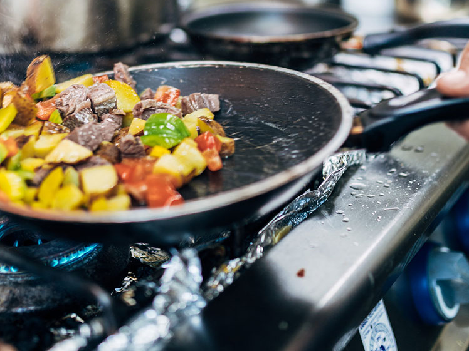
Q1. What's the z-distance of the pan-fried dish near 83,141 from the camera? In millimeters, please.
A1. Around 566 millimeters

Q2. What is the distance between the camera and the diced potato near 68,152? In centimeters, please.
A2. Around 54.5 centimeters

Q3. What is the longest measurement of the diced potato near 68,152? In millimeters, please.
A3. Around 30 millimeters

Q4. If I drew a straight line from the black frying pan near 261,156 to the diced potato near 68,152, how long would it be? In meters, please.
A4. Around 0.138 meters

